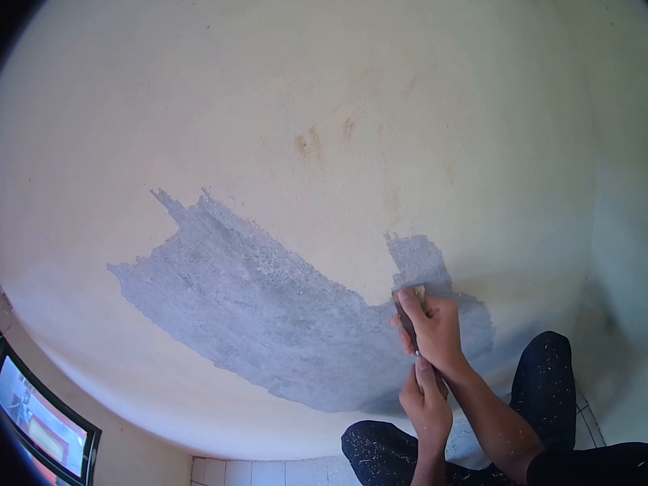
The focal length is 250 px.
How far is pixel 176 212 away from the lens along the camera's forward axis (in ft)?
0.913

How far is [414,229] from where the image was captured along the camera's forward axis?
0.968ft

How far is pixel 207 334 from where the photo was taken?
403 millimetres

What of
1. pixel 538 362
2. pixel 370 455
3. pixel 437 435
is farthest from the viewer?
pixel 370 455

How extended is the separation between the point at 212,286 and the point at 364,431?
51.3 cm

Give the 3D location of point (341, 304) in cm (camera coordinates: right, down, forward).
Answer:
(2.5, 9.0, 36.1)

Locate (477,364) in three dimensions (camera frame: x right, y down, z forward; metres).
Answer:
(0.396, 0.324, 0.509)

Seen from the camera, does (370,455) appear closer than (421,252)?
No

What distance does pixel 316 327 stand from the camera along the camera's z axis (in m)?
0.386

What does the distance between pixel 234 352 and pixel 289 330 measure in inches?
5.54

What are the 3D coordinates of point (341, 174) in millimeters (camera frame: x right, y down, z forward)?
(18, -73, 260)

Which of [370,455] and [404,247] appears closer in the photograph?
[404,247]

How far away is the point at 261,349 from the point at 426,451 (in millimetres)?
330

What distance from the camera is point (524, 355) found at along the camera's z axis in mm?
405

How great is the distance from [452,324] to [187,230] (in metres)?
0.378

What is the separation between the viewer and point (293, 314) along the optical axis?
370 mm

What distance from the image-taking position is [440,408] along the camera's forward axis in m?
0.250

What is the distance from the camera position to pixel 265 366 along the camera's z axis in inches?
17.82

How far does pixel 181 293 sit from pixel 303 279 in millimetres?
205

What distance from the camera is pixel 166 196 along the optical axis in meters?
0.268

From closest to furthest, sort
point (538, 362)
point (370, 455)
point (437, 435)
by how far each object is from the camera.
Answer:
1. point (437, 435)
2. point (538, 362)
3. point (370, 455)

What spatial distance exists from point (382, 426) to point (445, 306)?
1.455 ft
